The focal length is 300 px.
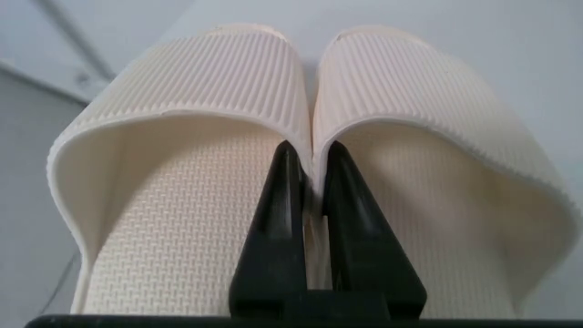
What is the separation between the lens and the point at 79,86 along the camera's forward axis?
2.547 feet

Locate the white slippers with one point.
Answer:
(200, 108)
